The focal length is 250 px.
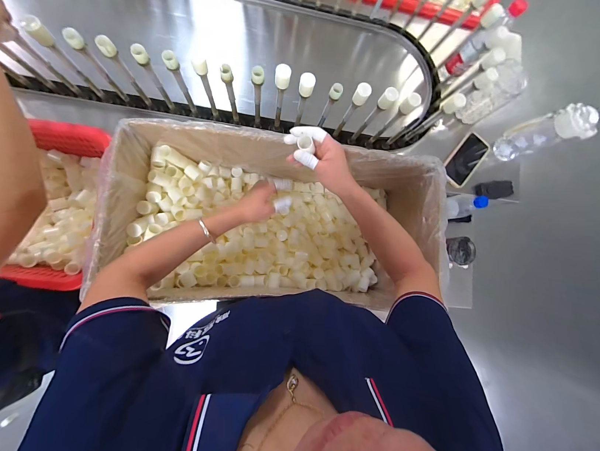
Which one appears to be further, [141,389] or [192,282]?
[192,282]

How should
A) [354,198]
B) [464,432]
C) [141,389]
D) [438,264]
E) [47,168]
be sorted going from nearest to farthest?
[141,389] → [464,432] → [354,198] → [438,264] → [47,168]

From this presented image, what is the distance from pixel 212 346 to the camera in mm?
264

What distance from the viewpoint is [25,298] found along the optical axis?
52.3 centimetres

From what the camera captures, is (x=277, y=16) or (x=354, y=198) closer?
(x=354, y=198)

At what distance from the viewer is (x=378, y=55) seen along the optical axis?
809 millimetres

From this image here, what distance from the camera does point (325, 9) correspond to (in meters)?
0.698

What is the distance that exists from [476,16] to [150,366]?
35.84 inches

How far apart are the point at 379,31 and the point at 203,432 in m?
0.942

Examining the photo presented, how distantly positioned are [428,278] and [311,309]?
0.780 ft

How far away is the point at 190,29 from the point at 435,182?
756 mm

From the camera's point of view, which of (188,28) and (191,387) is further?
(188,28)

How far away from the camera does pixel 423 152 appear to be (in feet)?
2.304

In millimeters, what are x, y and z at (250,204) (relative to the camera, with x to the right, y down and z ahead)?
(-99, -42, 507)

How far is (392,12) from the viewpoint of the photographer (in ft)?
2.251

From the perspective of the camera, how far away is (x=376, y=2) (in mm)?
663

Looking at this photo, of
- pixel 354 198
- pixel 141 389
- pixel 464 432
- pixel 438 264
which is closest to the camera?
pixel 141 389

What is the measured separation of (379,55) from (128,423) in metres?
1.006

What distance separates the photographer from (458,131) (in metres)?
0.766

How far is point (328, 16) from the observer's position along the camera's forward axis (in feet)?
2.370

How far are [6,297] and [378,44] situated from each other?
1108 millimetres

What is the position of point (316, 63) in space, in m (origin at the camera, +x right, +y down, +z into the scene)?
(0.057, -0.575, 0.892)

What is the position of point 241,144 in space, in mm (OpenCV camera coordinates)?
(-113, -157, 491)
